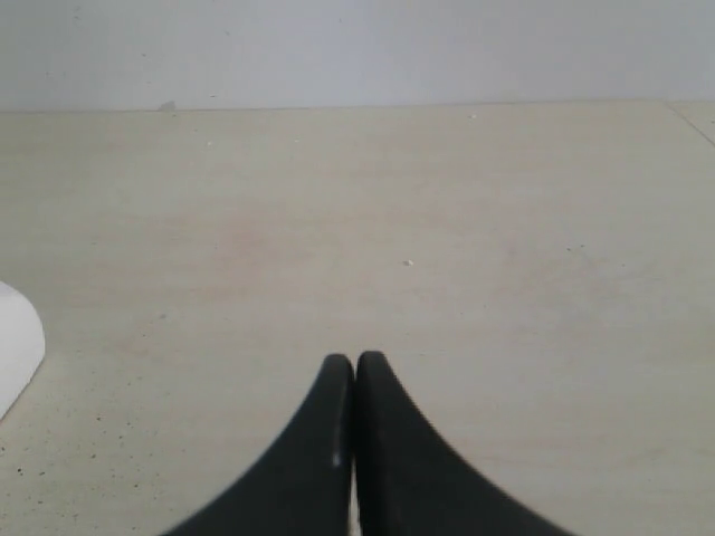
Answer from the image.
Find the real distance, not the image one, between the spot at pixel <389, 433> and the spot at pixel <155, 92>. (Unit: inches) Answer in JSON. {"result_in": 25.5}
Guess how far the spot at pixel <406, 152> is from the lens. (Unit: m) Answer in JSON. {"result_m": 0.561}
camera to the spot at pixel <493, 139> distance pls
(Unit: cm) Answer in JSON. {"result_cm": 58.8}
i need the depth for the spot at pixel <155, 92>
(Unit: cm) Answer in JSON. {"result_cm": 64.9}
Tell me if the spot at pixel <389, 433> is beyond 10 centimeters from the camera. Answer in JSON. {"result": false}
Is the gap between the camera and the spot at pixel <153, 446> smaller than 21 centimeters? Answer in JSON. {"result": false}
